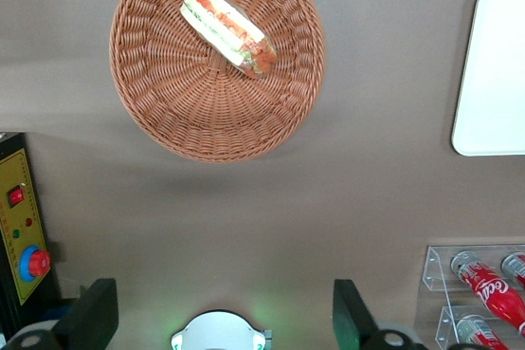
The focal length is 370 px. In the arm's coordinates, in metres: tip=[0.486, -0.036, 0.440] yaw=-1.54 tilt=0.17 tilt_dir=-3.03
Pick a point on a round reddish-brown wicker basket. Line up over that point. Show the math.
Round reddish-brown wicker basket: pixel (168, 96)
Where the gripper would land: (241, 109)
Gap right in the picture ≈ -0.109 m
Gap up in the picture ≈ 0.021 m
Picture right, in the arm's axes = (cos(yaw), sin(yaw)) = (cos(-1.54), sin(-1.54)) = (0.031, -1.000)
Picture up, in the arm's axes = (-sin(yaw), cos(yaw)) = (1.000, 0.031)
Move = gap right × picture right + gap up × picture up = -0.109 × (0.031, -1.000) + 0.021 × (1.000, 0.031) = (0.018, 0.110) m
Target = tip + move = (0.486, -0.036) + (0.018, 0.110) = (0.504, 0.074) m
Length of the move = √(0.018² + 0.110²) = 0.111 m
Already lined up (within 0.02 m)? 0.111 ≥ 0.02, so no
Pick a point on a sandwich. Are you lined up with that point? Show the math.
Sandwich: pixel (230, 30)
Where the gripper would land: (241, 109)
Gap right in the picture ≈ -0.008 m
Gap up in the picture ≈ 0.111 m
Picture right, in the arm's axes = (cos(yaw), sin(yaw)) = (cos(-1.54), sin(-1.54)) = (0.031, -1.000)
Picture up, in the arm's axes = (-sin(yaw), cos(yaw)) = (1.000, 0.031)
Move = gap right × picture right + gap up × picture up = -0.008 × (0.031, -1.000) + 0.111 × (1.000, 0.031) = (0.111, 0.011) m
Target = tip + move = (0.486, -0.036) + (0.111, 0.011) = (0.597, -0.025) m
Length of the move = √(0.111² + 0.011²) = 0.112 m
Lined up (within 0.02 m)? 0.112 ≥ 0.02, so no
